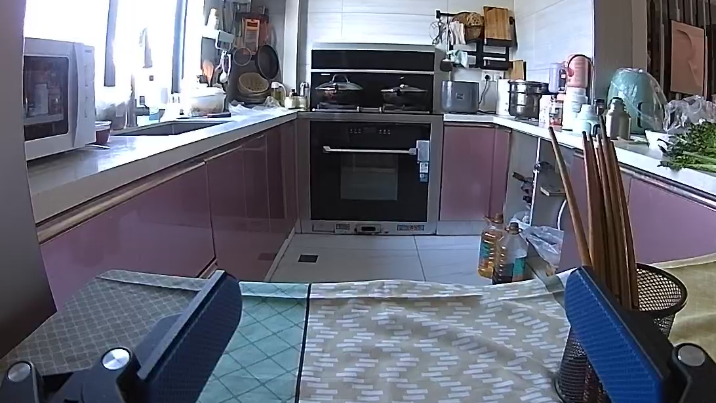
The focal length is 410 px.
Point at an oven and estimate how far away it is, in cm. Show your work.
Pixel: (374, 167)
Edges: (302, 172), (440, 174)
Apparent span = sqrt((440 - 302)^2 + (174 - 172)^2) = 138 px
True span: about 87.2 cm
Depth = focal length * true span / apparent span = 410 * 87.2 / 138 = 259.1 cm
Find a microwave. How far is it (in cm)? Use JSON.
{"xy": [72, 114], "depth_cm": 66.1}
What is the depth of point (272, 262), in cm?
188.8
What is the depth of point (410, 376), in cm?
29.1
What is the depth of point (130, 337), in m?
0.282
